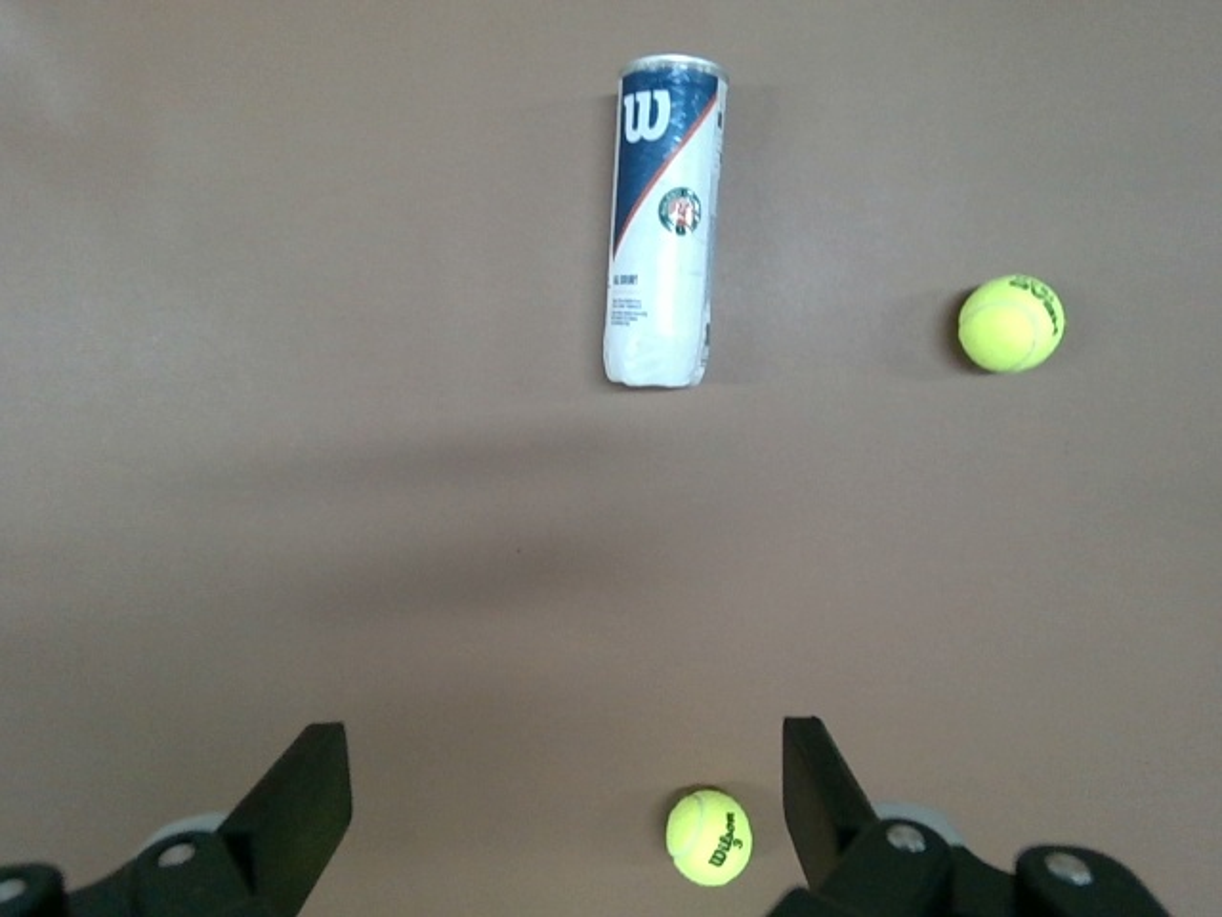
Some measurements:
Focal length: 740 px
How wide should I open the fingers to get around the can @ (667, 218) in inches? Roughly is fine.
3 inches
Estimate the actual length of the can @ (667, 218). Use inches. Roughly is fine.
8 inches
